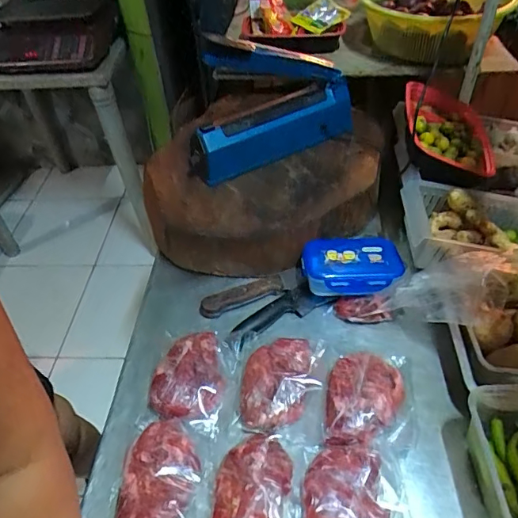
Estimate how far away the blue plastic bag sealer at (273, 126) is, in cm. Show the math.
Opposite edges: (196, 131), (352, 130)
True span ~ 26.3 cm
Span in pixels = sqrt((352 - 196)**2 + (131 - 130)**2) = 156 px
Focal length ~ 460 px
Distance = focal length * true span / span in pixels = 460 * 26.3 / 156 = 77.6 cm
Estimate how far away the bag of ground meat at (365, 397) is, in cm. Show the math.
Opposite edges: (366, 352), (367, 444)
True span ~ 11.7 cm
Span in pixels = sqrt((367 - 366)**2 + (444 - 352)**2) = 92 px
Distance = focal length * true span / span in pixels = 460 * 11.7 / 92 = 58.5 cm
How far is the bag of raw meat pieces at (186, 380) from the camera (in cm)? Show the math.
Opposite edges: (188, 334), (188, 417)
True span ~ 11.1 cm
Span in pixels = 417 - 334 = 83 px
Distance = focal length * true span / span in pixels = 460 * 11.1 / 83 = 61.5 cm
